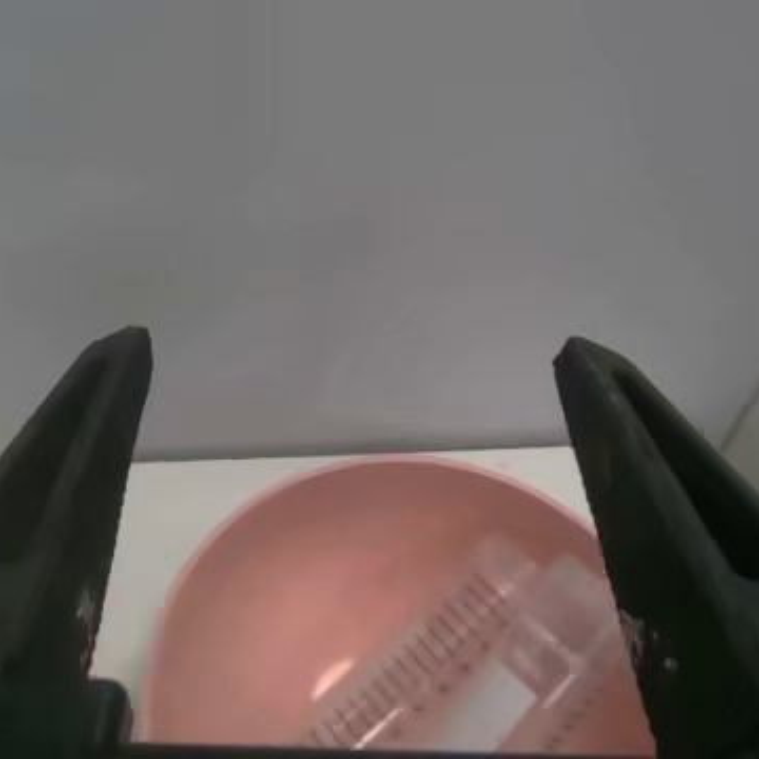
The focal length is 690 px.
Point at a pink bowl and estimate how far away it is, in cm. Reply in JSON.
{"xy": [329, 559], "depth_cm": 24.5}
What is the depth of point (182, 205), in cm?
23.3
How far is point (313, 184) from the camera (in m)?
0.229
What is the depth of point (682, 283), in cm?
26.7
